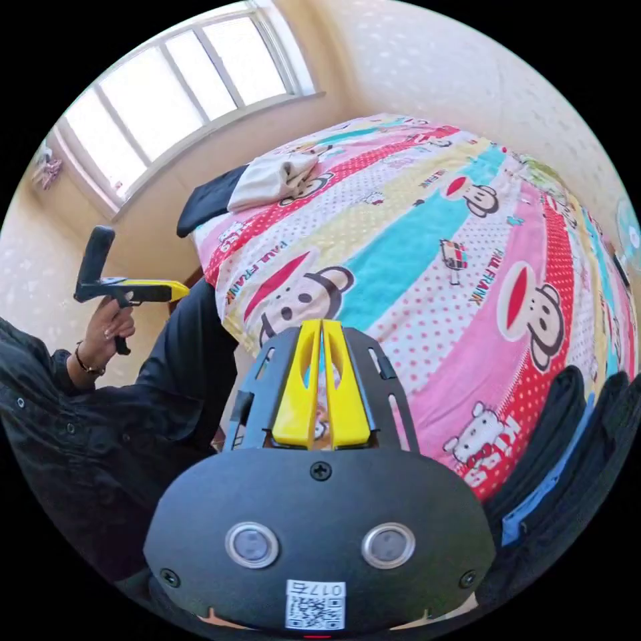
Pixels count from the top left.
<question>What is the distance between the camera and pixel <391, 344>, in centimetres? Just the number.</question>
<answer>26.8</answer>
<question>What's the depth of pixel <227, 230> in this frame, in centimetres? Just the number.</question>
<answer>49.3</answer>
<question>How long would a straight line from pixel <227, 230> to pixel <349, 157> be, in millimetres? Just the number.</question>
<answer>542</answer>
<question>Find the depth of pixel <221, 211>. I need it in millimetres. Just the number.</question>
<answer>574</answer>
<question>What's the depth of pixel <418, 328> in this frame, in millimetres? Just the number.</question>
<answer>267</answer>
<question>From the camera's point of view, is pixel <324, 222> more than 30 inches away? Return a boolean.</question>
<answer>False</answer>
